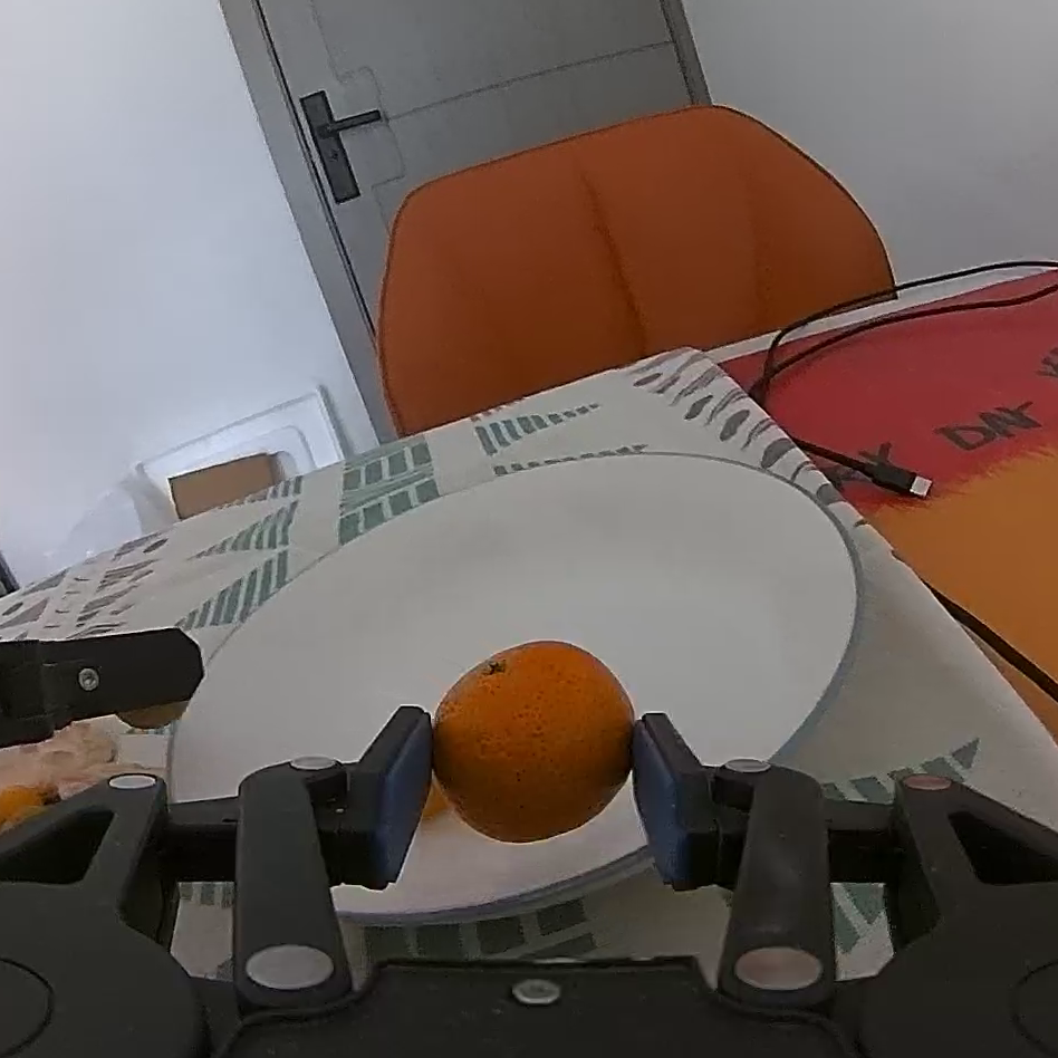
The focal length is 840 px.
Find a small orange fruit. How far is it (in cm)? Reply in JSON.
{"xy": [534, 730], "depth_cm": 12.4}
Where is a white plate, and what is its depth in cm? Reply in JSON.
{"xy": [708, 579], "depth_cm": 25.9}
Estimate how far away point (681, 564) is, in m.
0.270
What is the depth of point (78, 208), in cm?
147.2
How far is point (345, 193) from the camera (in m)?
1.541
